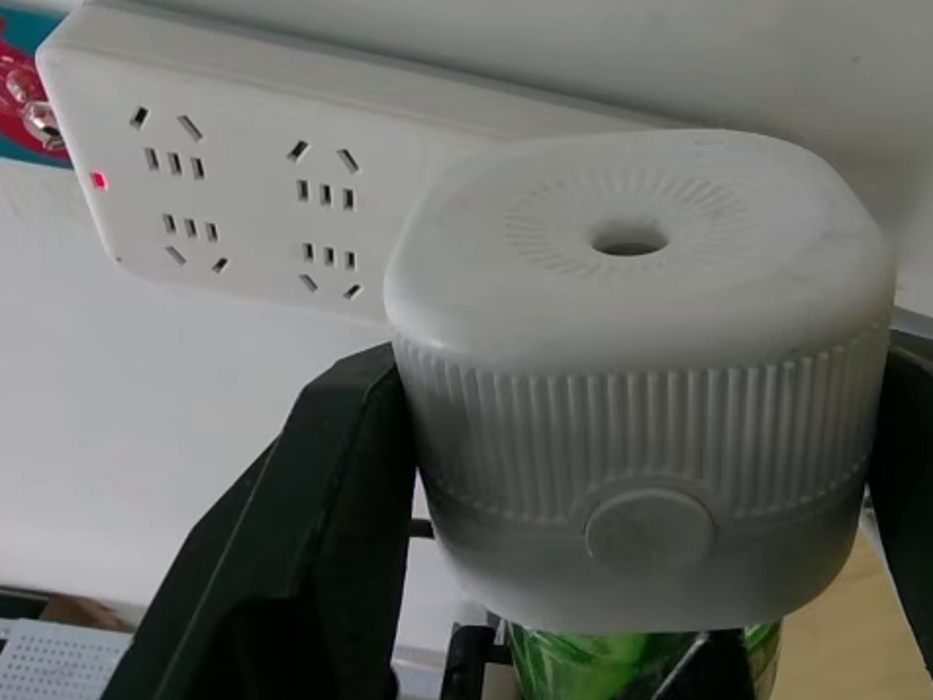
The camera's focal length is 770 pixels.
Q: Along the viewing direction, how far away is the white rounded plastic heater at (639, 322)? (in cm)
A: roughly 7.2 cm
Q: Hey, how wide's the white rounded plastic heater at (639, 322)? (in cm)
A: roughly 5.0 cm
